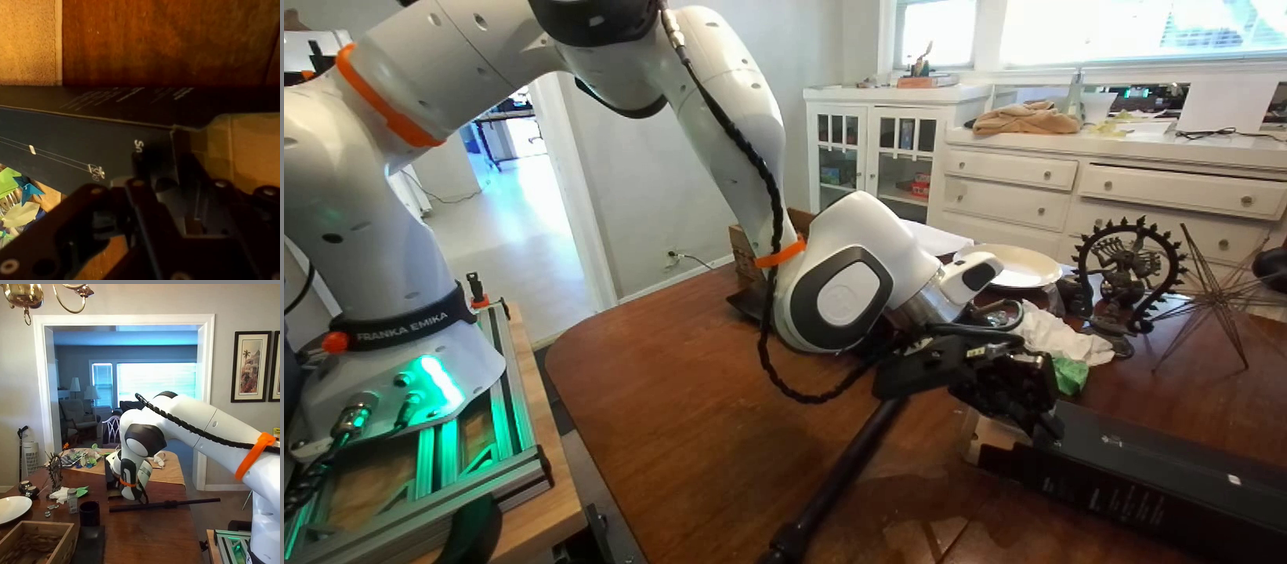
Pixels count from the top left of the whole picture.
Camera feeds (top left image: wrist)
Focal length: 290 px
The camera depth at the point at (18, 240) is 87 mm.
In this image, the depth of the point at (130, 91) is roughly 221 mm.
In the depth comparison of the point at (99, 146) and the point at (228, 215), the closer one is the point at (228, 215).
Straight-line distance, the point at (263, 196) to the point at (74, 211): 77 mm.
As for the point at (269, 48) and the point at (263, 196), the farther away is the point at (269, 48).
